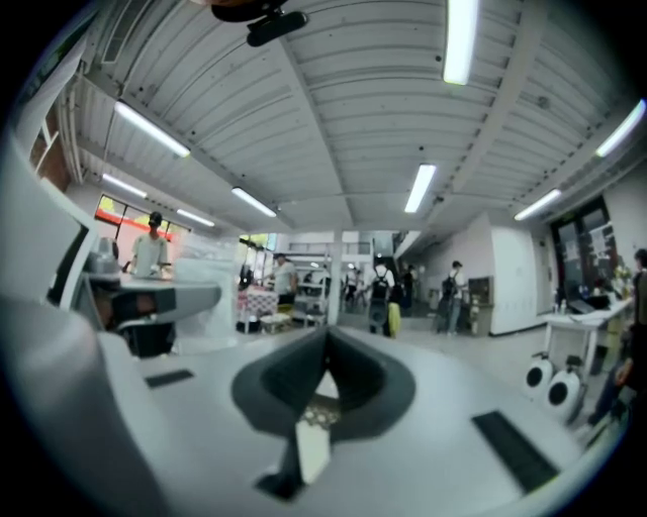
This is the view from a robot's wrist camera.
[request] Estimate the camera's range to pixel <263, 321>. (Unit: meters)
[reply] 2.01 meters
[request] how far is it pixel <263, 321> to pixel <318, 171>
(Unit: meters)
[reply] 2.49 meters
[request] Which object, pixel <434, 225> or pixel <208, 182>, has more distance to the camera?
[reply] pixel <434, 225>
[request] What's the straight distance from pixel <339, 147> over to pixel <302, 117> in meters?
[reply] 0.63 meters
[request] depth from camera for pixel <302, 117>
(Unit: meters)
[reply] 1.37 meters
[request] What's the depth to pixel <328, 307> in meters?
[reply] 3.84 meters
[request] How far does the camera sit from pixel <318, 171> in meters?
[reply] 2.30 meters
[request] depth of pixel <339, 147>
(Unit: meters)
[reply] 1.80 meters
